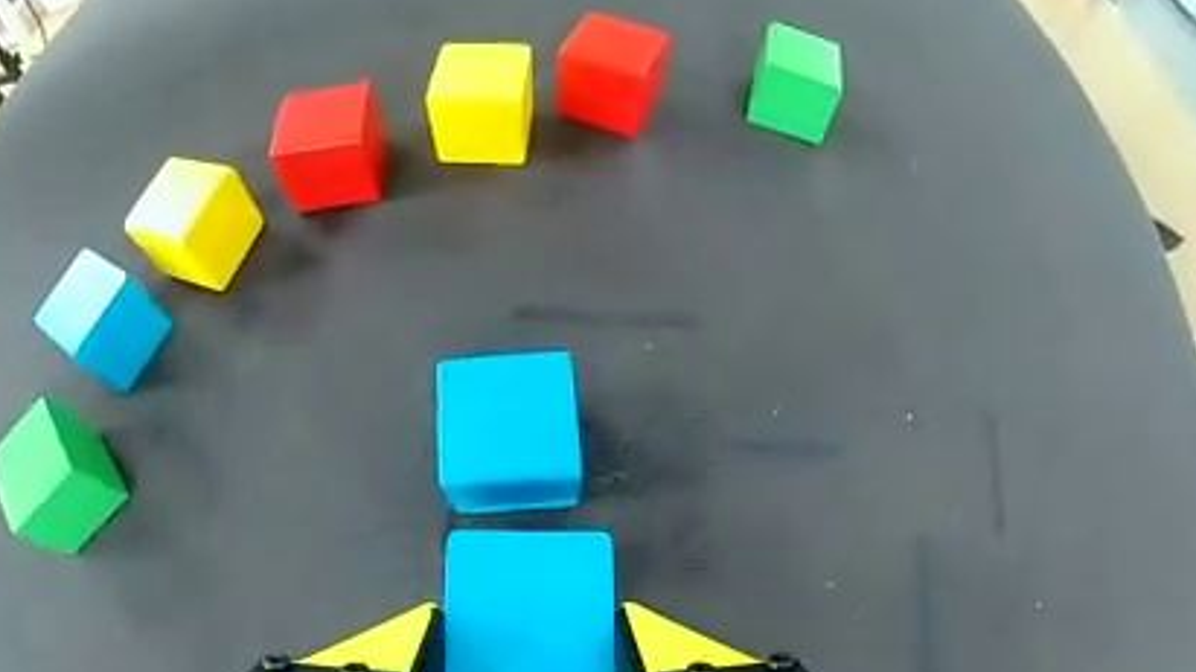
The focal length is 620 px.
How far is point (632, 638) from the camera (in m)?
0.090
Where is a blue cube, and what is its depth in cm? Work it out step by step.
Pixel: (528, 606)
Opposite edges: (443, 615), (615, 615)
Apparent size = 615 - 443 = 172 px
Physical size ≈ 2.8 cm
Depth = focal length × physical size / apparent size = 620 × 2.8 / 172 = 10.1 cm
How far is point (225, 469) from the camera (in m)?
0.156
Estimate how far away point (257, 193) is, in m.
0.194
